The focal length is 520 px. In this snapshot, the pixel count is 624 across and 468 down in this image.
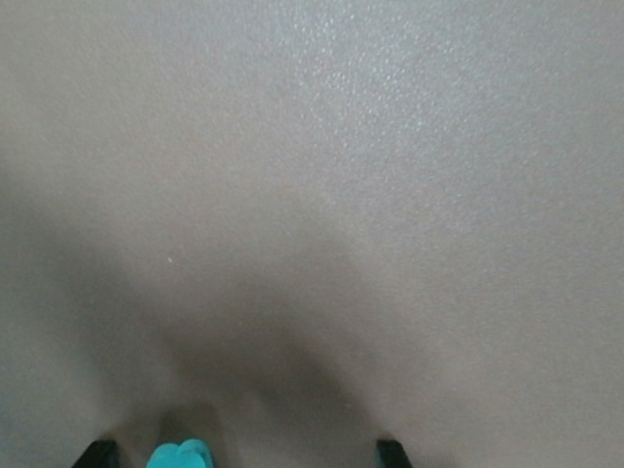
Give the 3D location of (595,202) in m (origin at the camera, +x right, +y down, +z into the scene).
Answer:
(0.075, -0.008, 0.143)

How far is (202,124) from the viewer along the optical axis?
5.36 inches

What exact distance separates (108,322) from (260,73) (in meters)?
0.08

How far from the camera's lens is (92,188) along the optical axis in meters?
0.14

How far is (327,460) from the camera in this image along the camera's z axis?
146 millimetres

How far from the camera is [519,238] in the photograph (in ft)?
0.47

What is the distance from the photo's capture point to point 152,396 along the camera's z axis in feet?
0.47

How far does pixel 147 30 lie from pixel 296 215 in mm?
61

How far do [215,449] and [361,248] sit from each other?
0.232ft

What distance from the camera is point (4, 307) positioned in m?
0.14

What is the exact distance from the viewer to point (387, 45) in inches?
5.37

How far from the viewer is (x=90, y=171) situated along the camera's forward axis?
136 mm

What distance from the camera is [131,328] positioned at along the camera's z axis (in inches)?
5.51

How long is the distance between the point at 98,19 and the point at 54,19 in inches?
0.45

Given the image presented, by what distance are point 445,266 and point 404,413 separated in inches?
1.69

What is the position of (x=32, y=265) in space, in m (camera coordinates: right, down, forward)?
(-0.076, 0.009, 0.137)

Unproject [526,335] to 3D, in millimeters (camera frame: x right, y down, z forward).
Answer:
(59, 28, 145)

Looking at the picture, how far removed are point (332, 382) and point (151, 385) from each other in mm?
51
